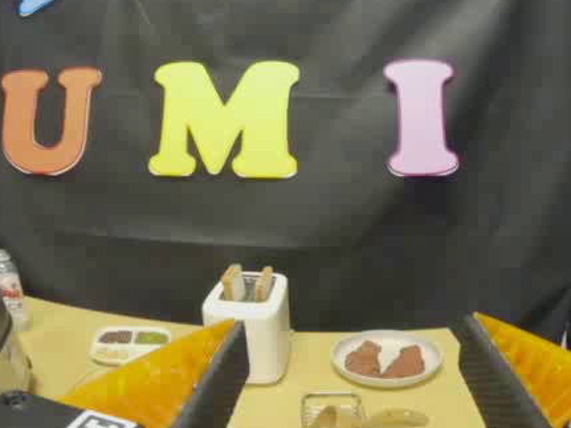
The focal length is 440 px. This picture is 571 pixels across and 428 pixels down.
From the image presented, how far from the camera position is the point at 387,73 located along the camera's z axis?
36.56 inches

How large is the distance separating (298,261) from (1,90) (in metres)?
0.948

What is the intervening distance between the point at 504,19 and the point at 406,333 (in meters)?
0.903

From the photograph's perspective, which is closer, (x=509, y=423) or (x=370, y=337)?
(x=509, y=423)

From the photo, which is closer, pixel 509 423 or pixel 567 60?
pixel 509 423

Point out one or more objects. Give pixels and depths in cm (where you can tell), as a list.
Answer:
- wooden spoon (383, 419): 39.0 cm
- divided dish (130, 342): 79.6 cm
- white toaster (251, 322)
- small bottle (1, 276): 73.5 cm

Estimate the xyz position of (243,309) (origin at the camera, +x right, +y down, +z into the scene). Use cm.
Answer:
(-7.2, 17.7, 67.7)

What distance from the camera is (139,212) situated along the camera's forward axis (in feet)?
3.287

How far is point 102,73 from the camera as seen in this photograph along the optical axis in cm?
95.5

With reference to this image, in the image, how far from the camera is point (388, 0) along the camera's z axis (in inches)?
35.96

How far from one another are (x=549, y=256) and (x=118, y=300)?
111.3 cm

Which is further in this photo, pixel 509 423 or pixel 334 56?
pixel 334 56

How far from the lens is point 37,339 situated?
76.4cm

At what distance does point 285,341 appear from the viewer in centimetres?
75.3

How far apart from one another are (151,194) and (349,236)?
1.596 feet

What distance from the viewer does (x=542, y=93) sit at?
0.898 meters

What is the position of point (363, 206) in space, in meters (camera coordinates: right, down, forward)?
(0.180, -0.019, 0.969)

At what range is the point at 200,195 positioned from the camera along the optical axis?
0.997 metres
